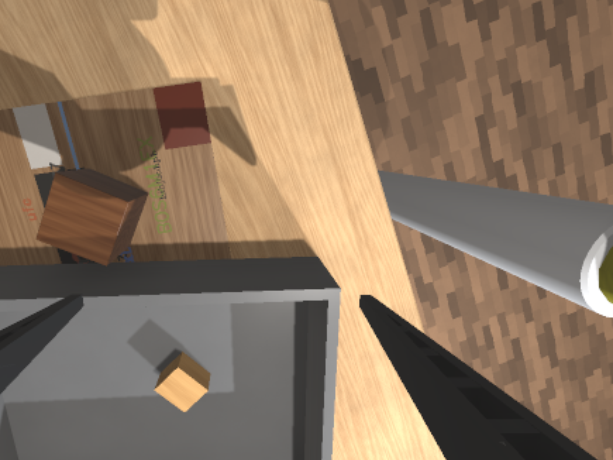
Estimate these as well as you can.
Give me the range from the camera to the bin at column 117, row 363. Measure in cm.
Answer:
Roughly 25.3cm from the viewpoint.
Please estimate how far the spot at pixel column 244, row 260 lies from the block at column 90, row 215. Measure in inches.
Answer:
approx 4.4in
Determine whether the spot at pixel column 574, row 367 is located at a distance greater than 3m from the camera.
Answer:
no
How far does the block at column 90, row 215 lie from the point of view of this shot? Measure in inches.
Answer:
7.3in from the camera.
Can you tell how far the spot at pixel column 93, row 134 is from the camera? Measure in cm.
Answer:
Around 21.4cm.
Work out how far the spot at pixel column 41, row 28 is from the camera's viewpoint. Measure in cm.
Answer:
Roughly 19.4cm from the viewpoint.
